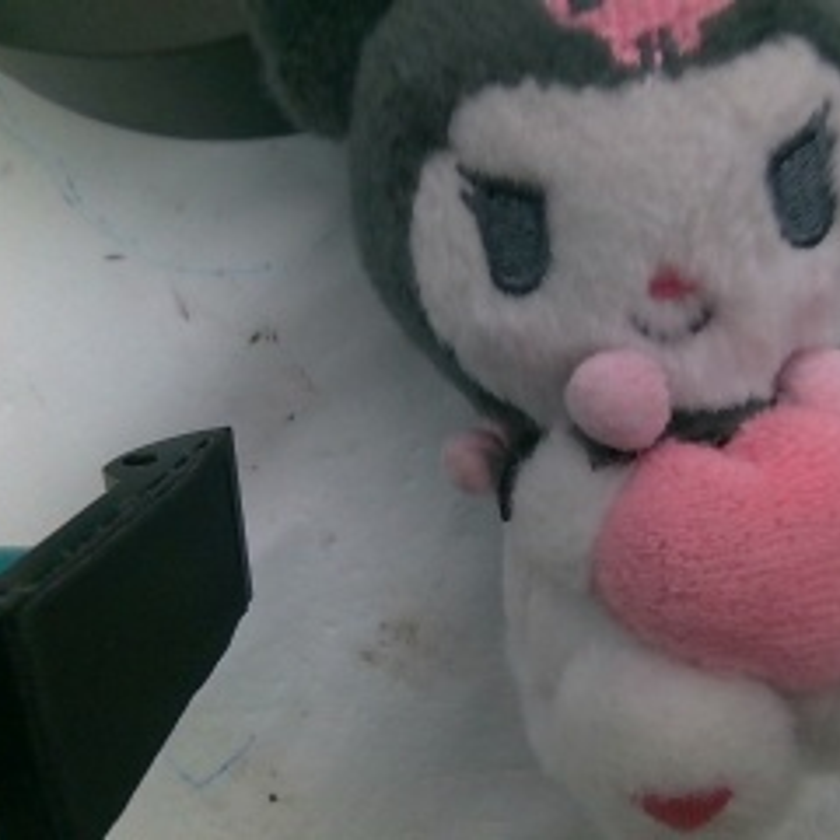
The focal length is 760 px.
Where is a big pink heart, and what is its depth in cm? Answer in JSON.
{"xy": [750, 530], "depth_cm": 6.6}
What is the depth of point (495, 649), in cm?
12.2
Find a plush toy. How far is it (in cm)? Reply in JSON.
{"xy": [621, 155], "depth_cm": 6.8}
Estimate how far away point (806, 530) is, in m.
0.067
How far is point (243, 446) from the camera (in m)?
0.127
